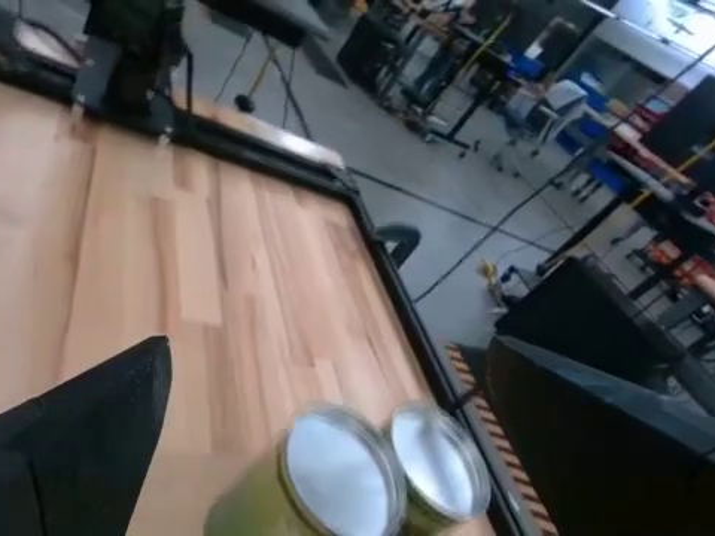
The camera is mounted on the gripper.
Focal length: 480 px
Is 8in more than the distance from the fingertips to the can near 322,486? Yes.
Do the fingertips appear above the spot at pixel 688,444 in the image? Yes.
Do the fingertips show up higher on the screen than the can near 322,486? Yes.
